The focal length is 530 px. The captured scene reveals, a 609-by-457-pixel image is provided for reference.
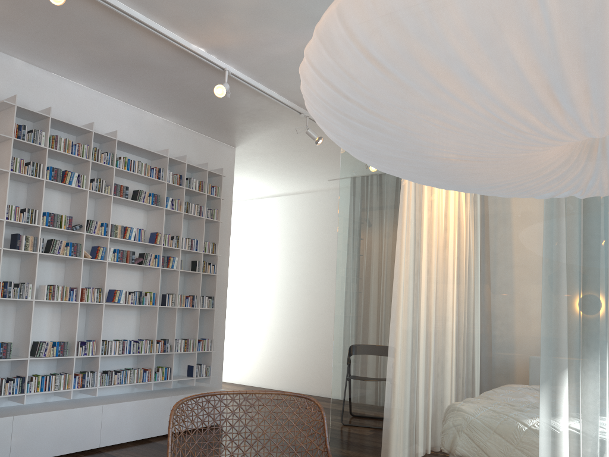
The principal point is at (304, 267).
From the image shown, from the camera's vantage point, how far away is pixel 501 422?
243 centimetres

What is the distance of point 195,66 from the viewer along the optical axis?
376cm

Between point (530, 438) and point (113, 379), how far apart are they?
3.07 meters

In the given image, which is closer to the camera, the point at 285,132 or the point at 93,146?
the point at 93,146

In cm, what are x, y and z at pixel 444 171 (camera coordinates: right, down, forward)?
(37, -26, 141)

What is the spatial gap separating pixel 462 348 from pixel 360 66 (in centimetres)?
186

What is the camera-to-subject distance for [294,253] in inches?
291

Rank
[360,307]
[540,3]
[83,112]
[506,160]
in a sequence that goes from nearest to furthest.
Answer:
[540,3]
[506,160]
[360,307]
[83,112]

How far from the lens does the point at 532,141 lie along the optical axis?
3.72 feet

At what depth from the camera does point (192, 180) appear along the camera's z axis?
4.82 metres

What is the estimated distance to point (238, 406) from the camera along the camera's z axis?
225 cm

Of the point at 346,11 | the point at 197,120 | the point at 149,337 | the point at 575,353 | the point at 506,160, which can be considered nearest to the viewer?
the point at 346,11

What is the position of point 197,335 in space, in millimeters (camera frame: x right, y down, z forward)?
(-983, 621, 4815)

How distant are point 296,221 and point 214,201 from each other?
241cm

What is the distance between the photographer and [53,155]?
3.86 meters

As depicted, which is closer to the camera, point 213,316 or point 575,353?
point 575,353

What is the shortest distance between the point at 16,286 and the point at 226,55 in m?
2.12

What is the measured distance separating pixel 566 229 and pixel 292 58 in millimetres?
2153

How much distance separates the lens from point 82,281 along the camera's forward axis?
13.6ft

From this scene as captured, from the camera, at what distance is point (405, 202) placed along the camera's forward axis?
2824 millimetres

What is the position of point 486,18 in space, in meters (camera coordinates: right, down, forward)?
(0.28, -0.39, 0.81)

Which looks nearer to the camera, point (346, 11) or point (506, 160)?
point (346, 11)

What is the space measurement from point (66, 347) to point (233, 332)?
4.17 metres
